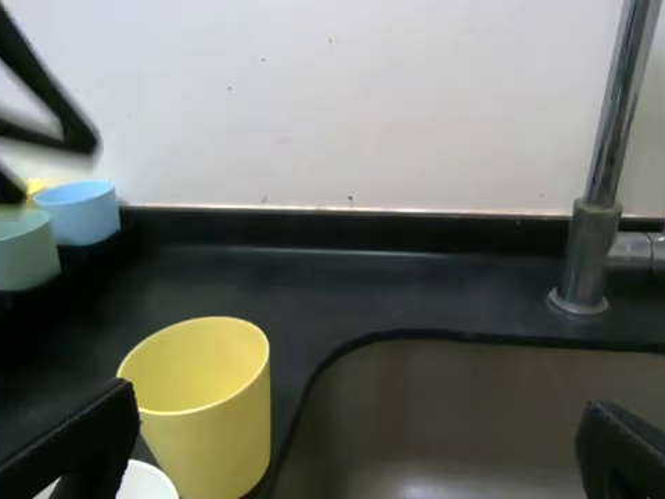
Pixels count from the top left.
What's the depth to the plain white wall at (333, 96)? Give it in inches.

18.1 in or so.

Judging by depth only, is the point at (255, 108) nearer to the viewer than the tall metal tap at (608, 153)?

No.

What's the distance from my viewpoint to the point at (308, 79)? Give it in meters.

The camera is 0.458 m from the point at (308, 79).

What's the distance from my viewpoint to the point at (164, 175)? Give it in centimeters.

Approximately 53.2 cm.

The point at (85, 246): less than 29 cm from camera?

No.

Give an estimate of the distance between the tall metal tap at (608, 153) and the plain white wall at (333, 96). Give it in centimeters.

About 25.8 cm.

